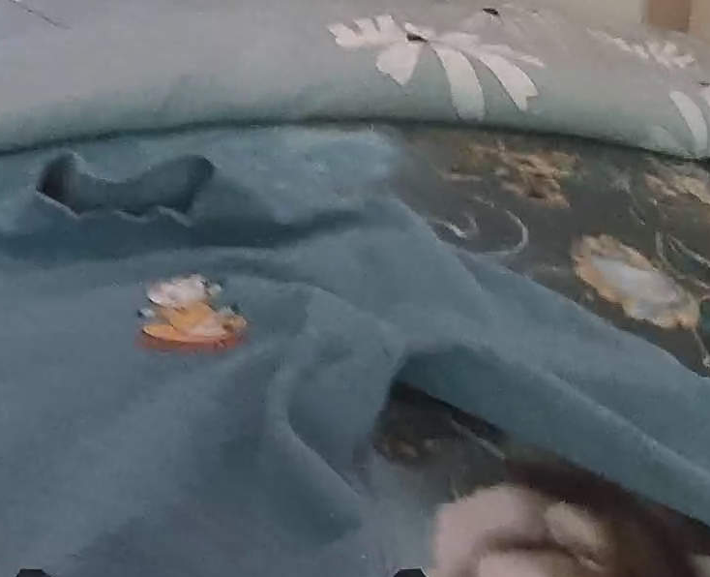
Operator: What's the range from the camera to the sweater at 46,458 in cm?
Robot: 17.4 cm
Operator: Camera distance of the spot at pixel 330,98 in cm?
Robot: 46.8 cm
Operator: From the camera's point of view, is the spot at pixel 591,554 more than 20 cm away?
Robot: No
Operator: Is it the case that the spot at pixel 535,410 lies farther from the camera than the spot at pixel 49,41?
Robot: No
Operator: The sweater at 46,458 to the spot at pixel 484,399, how far in cm?
Robot: 14.9 cm
Operator: Say the depth of the spot at pixel 424,347. (Unit: cm)
Robot: 19.7 cm
Operator: camera to the spot at pixel 484,399 distance pls
(Unit: cm)
Robot: 19.1 cm
Operator: Any idea how far the spot at pixel 652,382 is from the spot at pixel 424,347 in cm?
Robot: 8.5 cm
